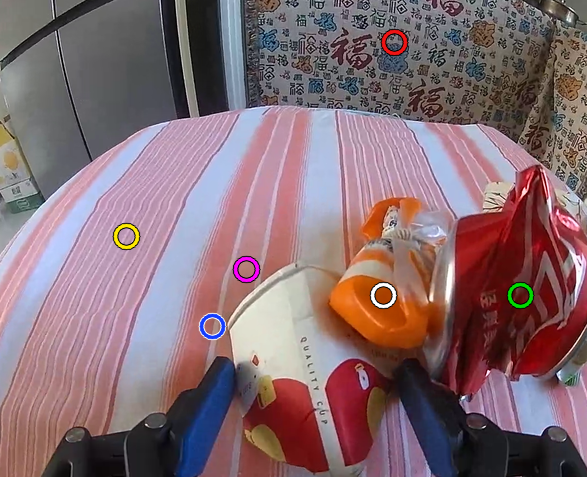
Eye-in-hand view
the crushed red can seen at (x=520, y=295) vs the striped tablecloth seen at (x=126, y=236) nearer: The crushed red can.
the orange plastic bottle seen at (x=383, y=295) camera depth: 8.7 centimeters.
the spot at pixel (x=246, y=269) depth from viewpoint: 15.2 centimeters.
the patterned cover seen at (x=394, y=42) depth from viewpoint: 67.7 centimeters.
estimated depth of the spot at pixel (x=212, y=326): 12.8 centimeters.
